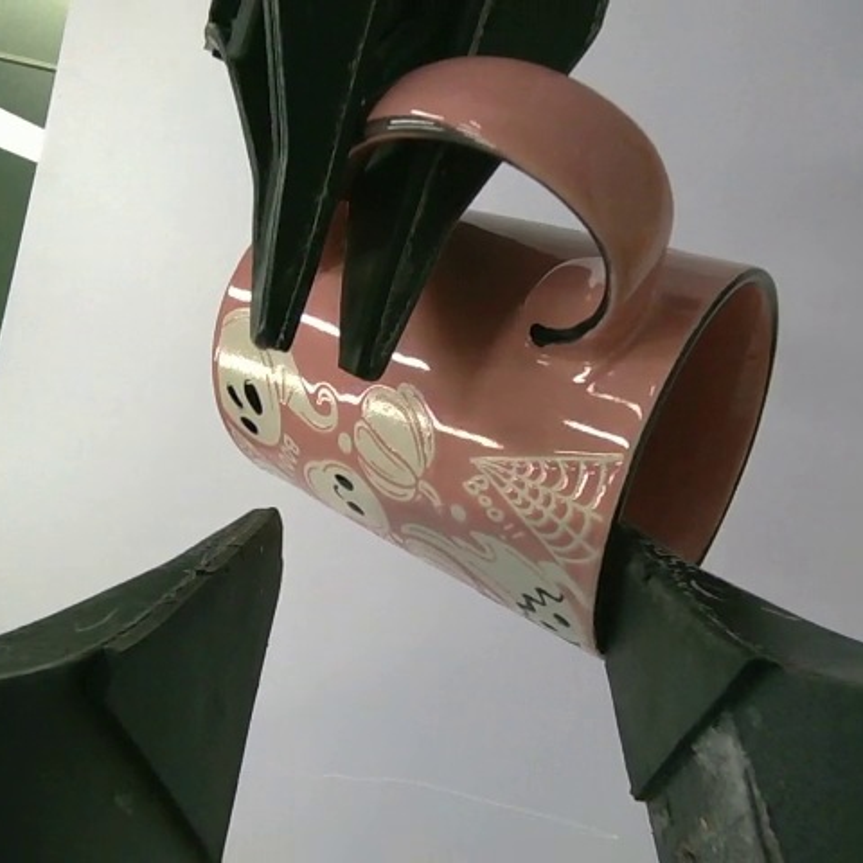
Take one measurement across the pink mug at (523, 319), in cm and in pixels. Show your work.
True size ≈ 9.5 cm
Edge pixels: (395, 544), (635, 124)
Apparent size = √((635 - 395)² + (544 - 124)²) = 484 px
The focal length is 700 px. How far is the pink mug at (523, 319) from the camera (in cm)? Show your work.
Distance from the camera = focal length · true size / apparent size = 700 · 9.5 / 484 = 13.7 cm
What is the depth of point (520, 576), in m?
0.14
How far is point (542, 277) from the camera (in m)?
0.13
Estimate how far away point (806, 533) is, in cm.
50.0
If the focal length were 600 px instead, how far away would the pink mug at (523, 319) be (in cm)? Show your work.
Distance from the camera = focal length · true size / apparent size = 600 · 9.5 / 484 = 11.8 cm
